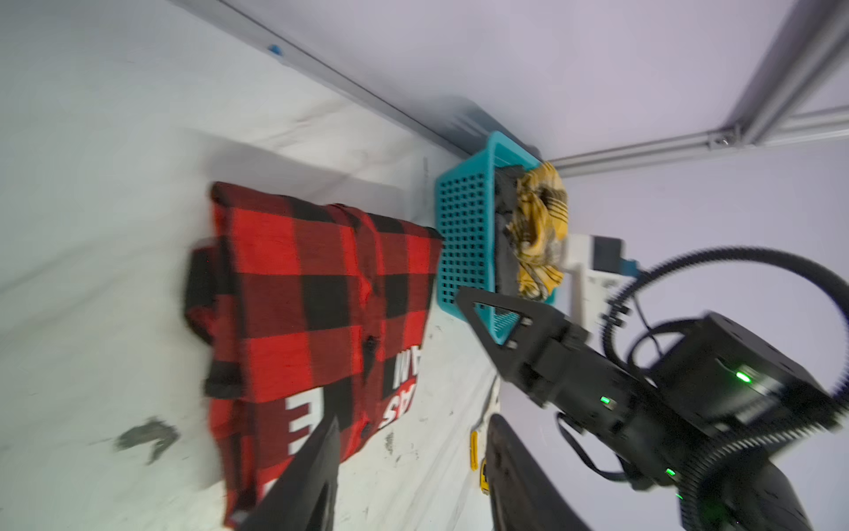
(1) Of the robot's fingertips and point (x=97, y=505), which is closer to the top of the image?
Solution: the robot's fingertips
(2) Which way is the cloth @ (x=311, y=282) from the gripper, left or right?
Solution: left
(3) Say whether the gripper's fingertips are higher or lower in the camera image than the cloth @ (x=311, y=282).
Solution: lower
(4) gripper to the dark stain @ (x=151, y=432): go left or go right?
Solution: left
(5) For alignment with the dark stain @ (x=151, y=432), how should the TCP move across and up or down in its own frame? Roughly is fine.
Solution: left by 17 cm; down by 9 cm
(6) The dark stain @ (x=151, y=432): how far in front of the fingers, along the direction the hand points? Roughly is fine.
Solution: 7 cm
